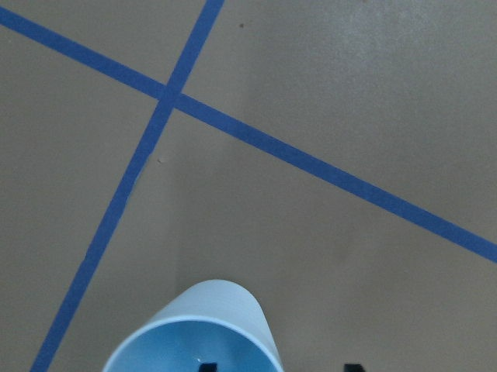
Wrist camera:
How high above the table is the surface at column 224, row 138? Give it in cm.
0.0 cm

